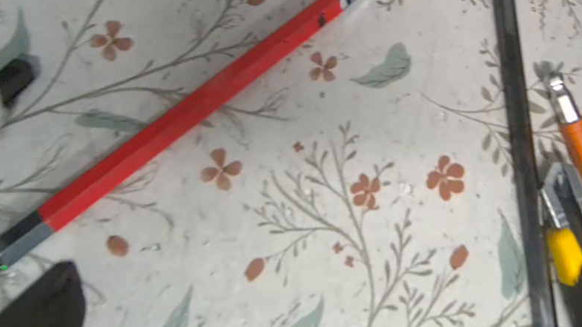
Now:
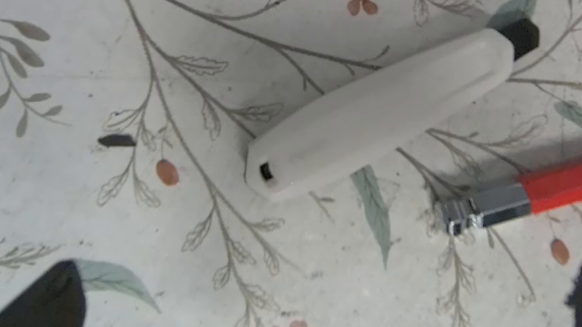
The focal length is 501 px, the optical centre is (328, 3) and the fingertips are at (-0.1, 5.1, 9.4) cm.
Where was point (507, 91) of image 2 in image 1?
[21, 130]
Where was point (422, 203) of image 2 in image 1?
out of view
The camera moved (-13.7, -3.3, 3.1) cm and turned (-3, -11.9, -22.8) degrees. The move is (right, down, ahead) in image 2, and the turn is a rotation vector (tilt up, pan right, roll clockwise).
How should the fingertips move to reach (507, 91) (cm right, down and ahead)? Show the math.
Match in image 1: (21, 130)
Lens distortion: small
With the camera's turn undone = (21, 130) rotated by (3, 11.9, 22.8) degrees = (132, -4)
Shift in x = 132 − 507 = -375 px
Pixels from centre = 132 − 328 = -196 px
Depth = (focal length × move right − pixels from centre × move ahead) ÷ shift = (501 × (-13.7) − (-196) × 3.1) ÷ (-375) = (-6863.7 − (-607.6)) ÷ (-375) = -6256.1 ÷ (-375) = 16.7 cm
Right of the camera ≈ 5.9 cm
Down from the camera ≈ 2.7 cm
From the fingertips = (right, down, depth) − fingertips = (5.9, 2.7, 16.7) − (-0.1, 5.1, 9.4) = (6.0, -2.4, 7.3) cm
Is that point where the fingertips would close? no
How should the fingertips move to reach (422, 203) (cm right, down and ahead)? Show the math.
Match in image 1: out of view, so can't triangulate
Depth by eye ≈ 16.2 cm
Right of the camera ≈ 3.0 cm
Down from the camera ≈ 6.1 cm
From the fingertips = (right, down, depth) − fingertips = (3.0, 6.1, 16.2) − (-0.1, 5.1, 9.4) = (3.1, 1.0, 6.8) cm
Is that point where the fingertips would close? no
